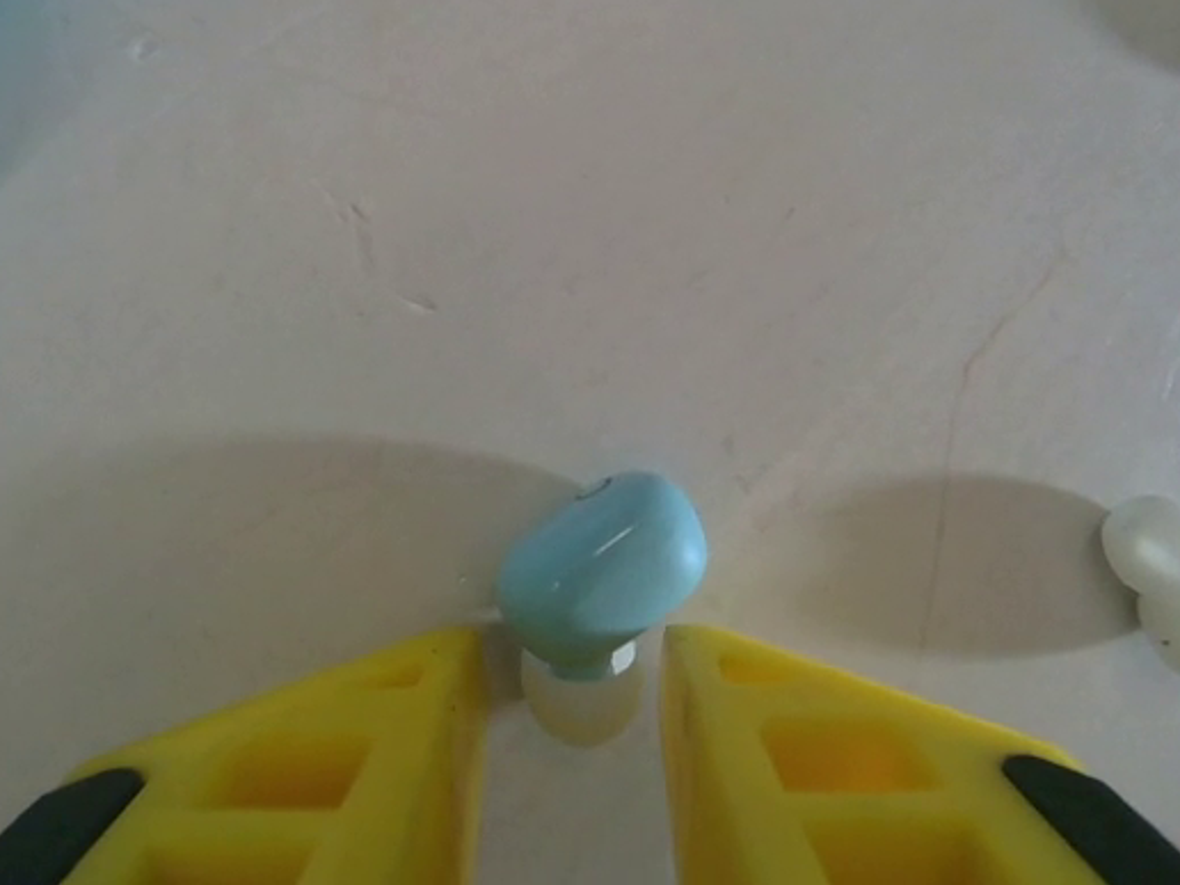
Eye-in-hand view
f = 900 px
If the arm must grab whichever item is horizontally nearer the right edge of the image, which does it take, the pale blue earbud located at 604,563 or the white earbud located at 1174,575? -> the white earbud
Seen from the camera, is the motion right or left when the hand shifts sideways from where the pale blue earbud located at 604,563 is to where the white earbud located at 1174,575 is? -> right
